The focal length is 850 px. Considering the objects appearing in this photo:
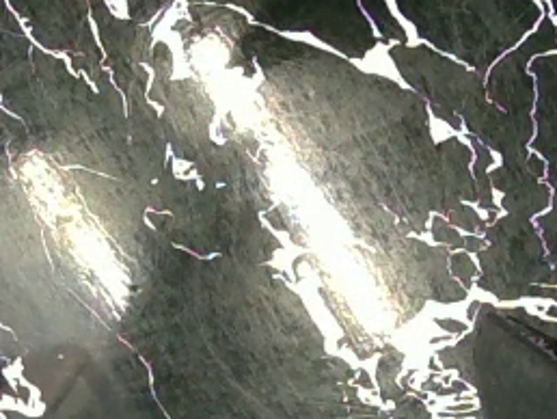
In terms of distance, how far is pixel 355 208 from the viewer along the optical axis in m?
0.205

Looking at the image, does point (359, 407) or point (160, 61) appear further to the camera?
point (359, 407)

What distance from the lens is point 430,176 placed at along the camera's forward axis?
196 mm

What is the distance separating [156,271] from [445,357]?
0.261ft

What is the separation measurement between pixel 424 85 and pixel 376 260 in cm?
4.7

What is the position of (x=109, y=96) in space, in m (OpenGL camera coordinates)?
(-0.042, 0.028, -0.207)

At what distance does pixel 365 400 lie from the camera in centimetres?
23.2

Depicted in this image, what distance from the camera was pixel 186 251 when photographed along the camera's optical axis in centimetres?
22.4

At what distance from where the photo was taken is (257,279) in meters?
0.222

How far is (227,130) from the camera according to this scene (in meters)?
0.204

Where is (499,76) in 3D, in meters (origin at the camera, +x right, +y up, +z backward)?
(0.047, 0.028, -0.182)

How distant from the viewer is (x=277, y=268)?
0.219 m

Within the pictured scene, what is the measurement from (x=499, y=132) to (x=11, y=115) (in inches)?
4.79

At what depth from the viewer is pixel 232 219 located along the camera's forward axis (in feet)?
0.706

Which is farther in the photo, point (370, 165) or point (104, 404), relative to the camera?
point (104, 404)

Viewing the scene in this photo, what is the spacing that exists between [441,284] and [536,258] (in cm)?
2.3

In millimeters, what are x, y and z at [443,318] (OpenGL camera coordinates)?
(41, -27, -213)

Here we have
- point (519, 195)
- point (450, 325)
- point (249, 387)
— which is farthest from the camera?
point (249, 387)

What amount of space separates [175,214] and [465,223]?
0.073 meters

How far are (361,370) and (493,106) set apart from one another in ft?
0.267

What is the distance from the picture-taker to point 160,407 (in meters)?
0.253

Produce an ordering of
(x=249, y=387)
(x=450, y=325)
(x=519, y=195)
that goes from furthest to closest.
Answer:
(x=249, y=387)
(x=450, y=325)
(x=519, y=195)

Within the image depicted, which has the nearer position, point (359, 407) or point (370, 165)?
point (370, 165)
